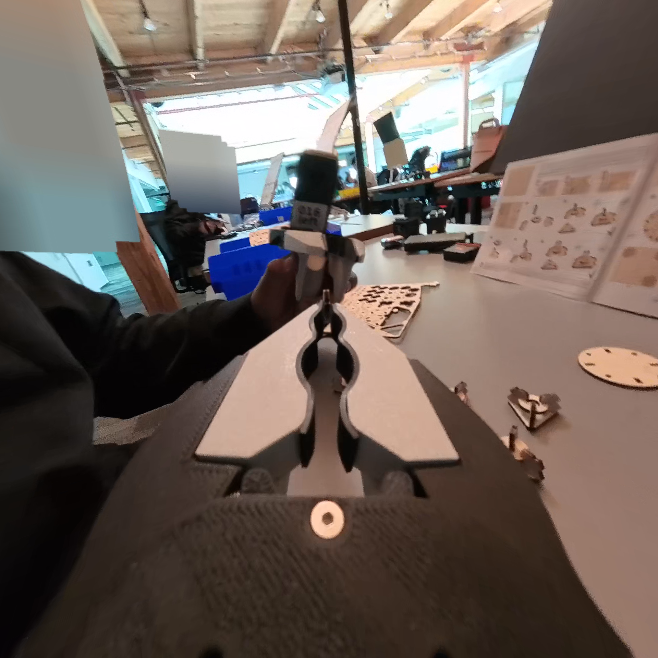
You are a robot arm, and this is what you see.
Distance of the round wooden disc located at column 618, row 366 from the lens in inches?
~8.8 inches

What is the distance between the camera and pixel column 397, row 255 in inches?
~26.2 inches

How far does the printed diagram sheet located at column 569, row 220 lie from the point of view of this shot in inches?
~13.5 inches

Please compute the straight-line distance between the printed diagram sheet located at column 569, row 220 and the round wooden disc located at column 618, row 366. Answer in inches.
~8.4 inches

How far away does the punched-out plywood sheet located at column 388, row 306 sit from the point where this was shot in inches?
~16.0 inches

Estimate the distance between the camera and pixel column 224, row 63. Answer in inches.
~186.0 inches

What is the depth value of pixel column 102, row 446 in inches?
~10.1 inches

